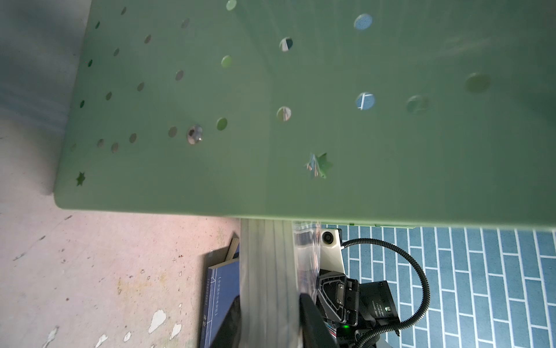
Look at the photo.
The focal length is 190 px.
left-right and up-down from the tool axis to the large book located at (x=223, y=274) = Left: 6.6 cm; down: 14.2 cm.
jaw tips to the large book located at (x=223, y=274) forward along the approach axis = 14.2 cm.
